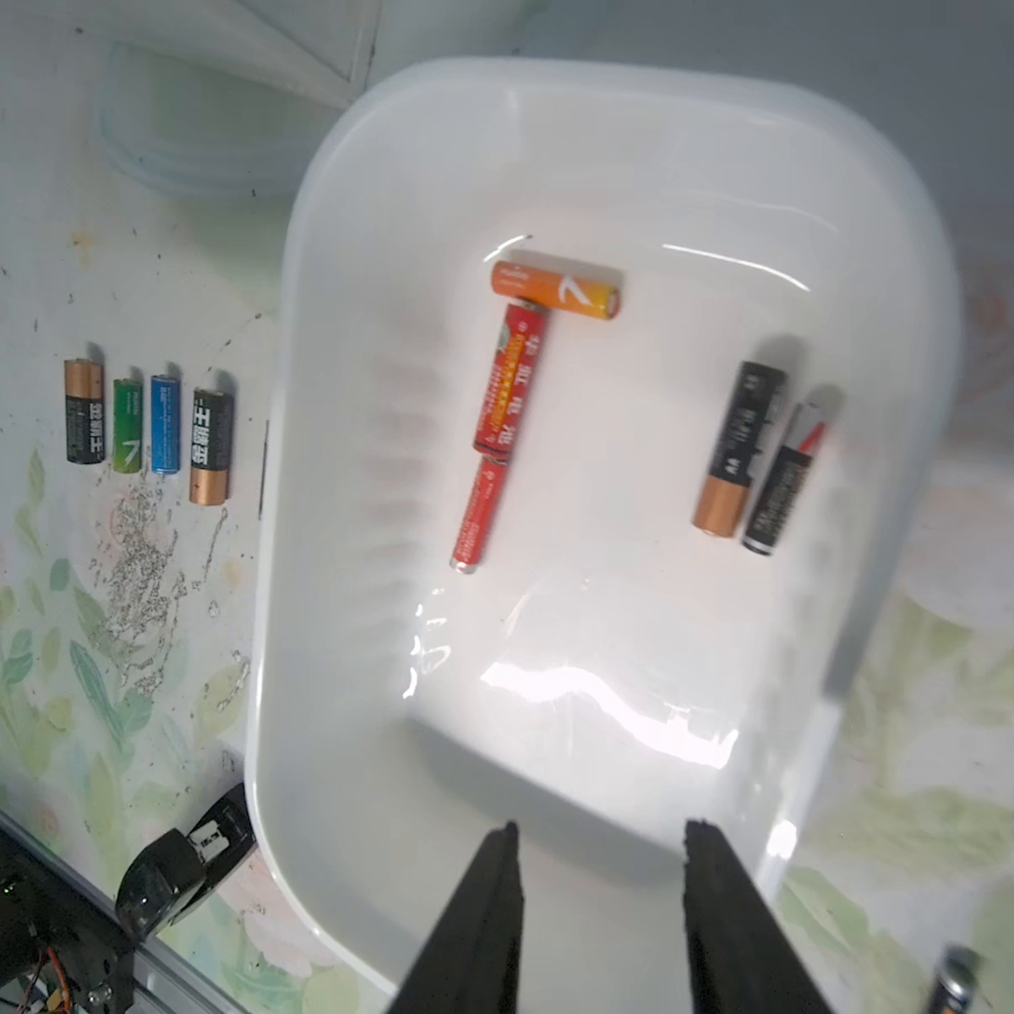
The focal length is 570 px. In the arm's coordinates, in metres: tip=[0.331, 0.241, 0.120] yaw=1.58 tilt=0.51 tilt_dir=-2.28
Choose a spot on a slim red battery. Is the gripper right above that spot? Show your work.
Slim red battery: pixel (520, 343)
Spot straight below the gripper: (709, 641)
Gap right in the picture ≈ -0.062 m
Gap up in the picture ≈ 0.092 m
Picture right, in the arm's axes = (cos(yaw), sin(yaw)) = (cos(1.58), sin(1.58)) = (-0.009, 1.000)
Picture up, in the arm's axes = (-sin(yaw), cos(yaw)) = (-1.000, -0.009)
Move = gap right × picture right + gap up × picture up = -0.062 × (-0.009, 1.000) + 0.092 × (-1.000, -0.009) = (-0.091, -0.063) m
Target = tip + move = (0.331, 0.241) + (-0.091, -0.063) = (0.240, 0.178) m
Length of the move = √((-0.091)² + (-0.063)²) = 0.111 m
Lined up (within 0.02 m)? 0.111 ≥ 0.02, so no
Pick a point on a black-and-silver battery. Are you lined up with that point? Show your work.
Black-and-silver battery: pixel (808, 424)
Spot straight below the gripper: (709, 641)
Gap right in the picture ≈ 0.027 m
Gap up in the picture ≈ 0.068 m
Picture right, in the arm's axes = (cos(yaw), sin(yaw)) = (cos(1.58), sin(1.58)) = (-0.009, 1.000)
Picture up, in the arm's axes = (-sin(yaw), cos(yaw)) = (-1.000, -0.009)
Move = gap right × picture right + gap up × picture up = 0.027 × (-0.009, 1.000) + 0.068 × (-1.000, -0.009) = (-0.068, 0.026) m
Target = tip + move = (0.331, 0.241) + (-0.068, 0.026) = (0.263, 0.267) m
Length of the move = √((-0.068)² + 0.026²) = 0.073 m
Lined up (within 0.02 m)? 0.073 ≥ 0.02, so no
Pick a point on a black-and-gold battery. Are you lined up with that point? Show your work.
Black-and-gold battery: pixel (210, 403)
Spot straight below the gripper: (709, 641)
Gap right in the picture ≈ -0.229 m
Gap up in the picture ≈ 0.076 m
Picture right, in the arm's axes = (cos(yaw), sin(yaw)) = (cos(1.58), sin(1.58)) = (-0.009, 1.000)
Picture up, in the arm's axes = (-sin(yaw), cos(yaw)) = (-1.000, -0.009)
Move = gap right × picture right + gap up × picture up = -0.229 × (-0.009, 1.000) + 0.076 × (-1.000, -0.009) = (-0.074, -0.230) m
Target = tip + move = (0.331, 0.241) + (-0.074, -0.230) = (0.257, 0.011) m
Length of the move = √((-0.074)² + (-0.230)²) = 0.242 m
Lined up (within 0.02 m)? 0.242 ≥ 0.02, so no
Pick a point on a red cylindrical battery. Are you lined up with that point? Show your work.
Red cylindrical battery: pixel (492, 470)
Spot straight below the gripper: (709, 641)
Gap right in the picture ≈ -0.077 m
Gap up in the picture ≈ 0.053 m
Picture right, in the arm's axes = (cos(yaw), sin(yaw)) = (cos(1.58), sin(1.58)) = (-0.009, 1.000)
Picture up, in the arm's axes = (-sin(yaw), cos(yaw)) = (-1.000, -0.009)
Move = gap right × picture right + gap up × picture up = -0.077 × (-0.009, 1.000) + 0.053 × (-1.000, -0.009) = (-0.052, -0.077) m
Target = tip + move = (0.331, 0.241) + (-0.052, -0.077) = (0.279, 0.164) m
Length of the move = √((-0.052)² + (-0.077)²) = 0.093 m
Lined up (within 0.02 m)? 0.093 ≥ 0.02, so no
